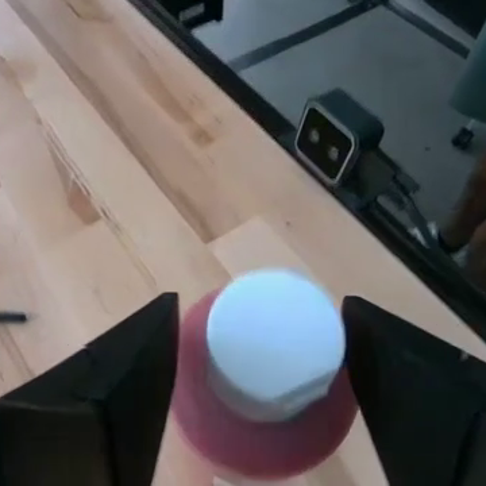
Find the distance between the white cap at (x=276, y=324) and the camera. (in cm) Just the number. 8.6
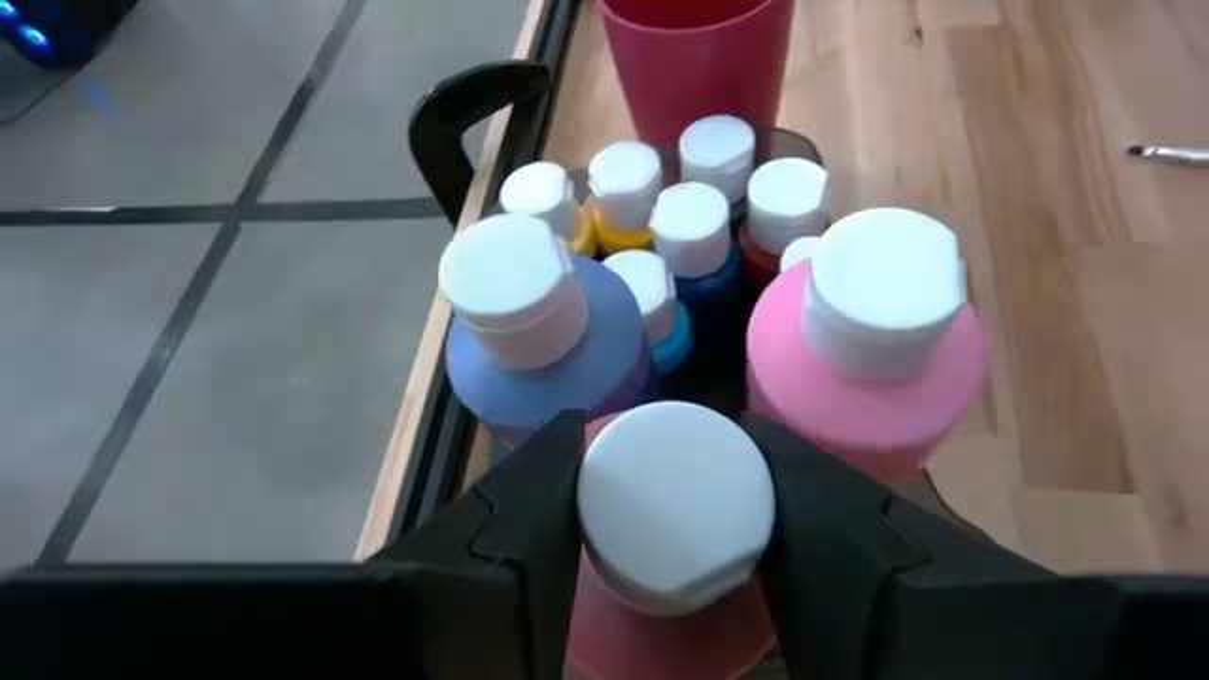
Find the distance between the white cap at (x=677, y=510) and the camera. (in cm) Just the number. 8.3
